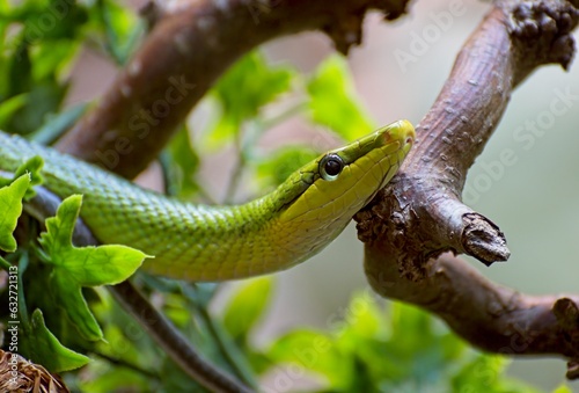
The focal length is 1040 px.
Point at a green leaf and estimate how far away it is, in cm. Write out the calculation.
Pixel: (82, 266)
Edges: (65, 199), (101, 337)
Span in pixels = √((101 − 65)² + (337 − 199)²) = 143 px
Actual span ≈ 3.8 cm
Distance from the camera = focal length × actual span / span in pixels = 1040 × 3.8 / 143 = 27.6 cm
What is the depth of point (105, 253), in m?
0.270
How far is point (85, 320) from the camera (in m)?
0.278
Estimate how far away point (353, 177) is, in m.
0.286
